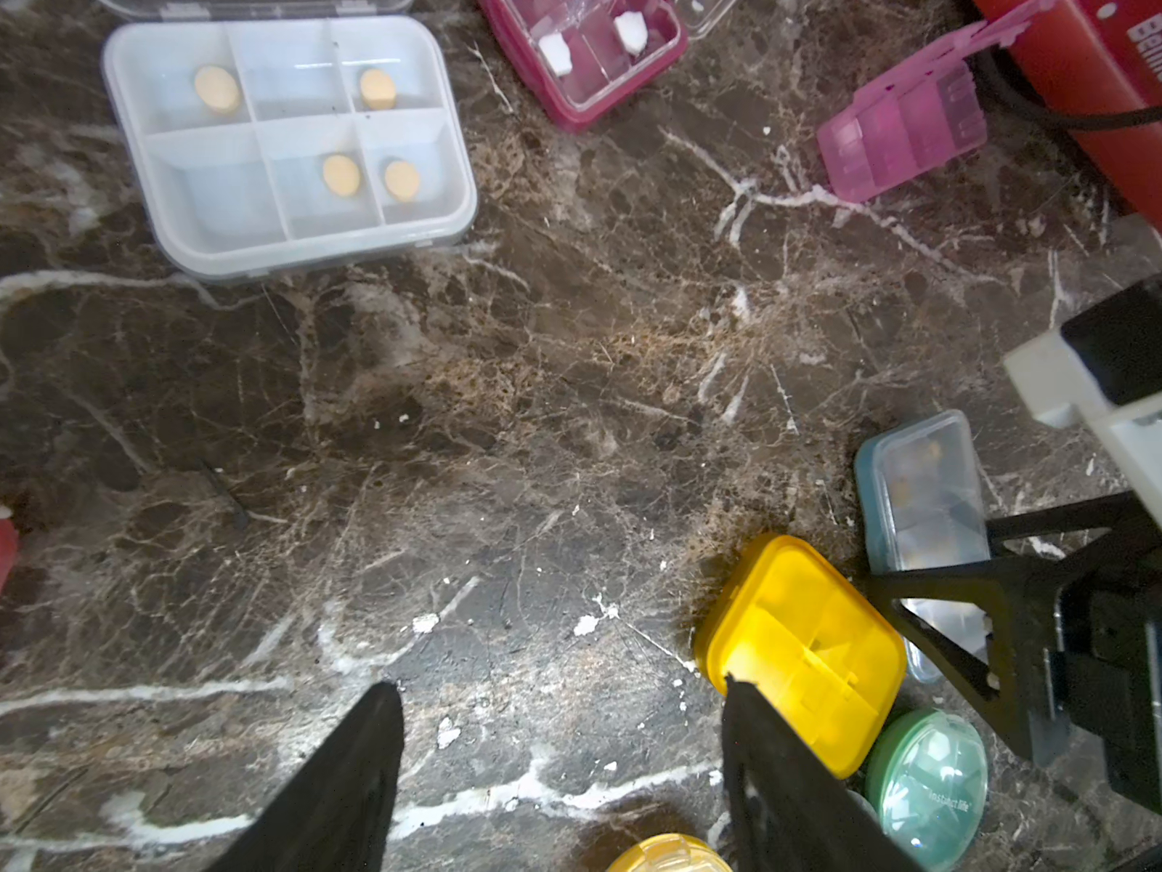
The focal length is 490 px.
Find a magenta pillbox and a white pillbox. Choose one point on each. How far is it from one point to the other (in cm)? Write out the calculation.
Magenta pillbox: pixel (584, 51), depth ~ 18.8 cm
White pillbox: pixel (291, 143), depth ~ 14.8 cm
Difference in the image plane ~ 10.7 cm
Depth difference = 18.8 - 14.8 = 4.0 cm
Total distance = sqrt(difference in the image plane**2 + depth difference**2) = sqrt(10.7**2 + 4.0**2) = 11.4 cm
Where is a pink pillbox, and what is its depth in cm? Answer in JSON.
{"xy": [902, 128], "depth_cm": 22.4}
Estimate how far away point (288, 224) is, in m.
0.15
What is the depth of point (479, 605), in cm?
18.4
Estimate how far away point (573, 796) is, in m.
0.20
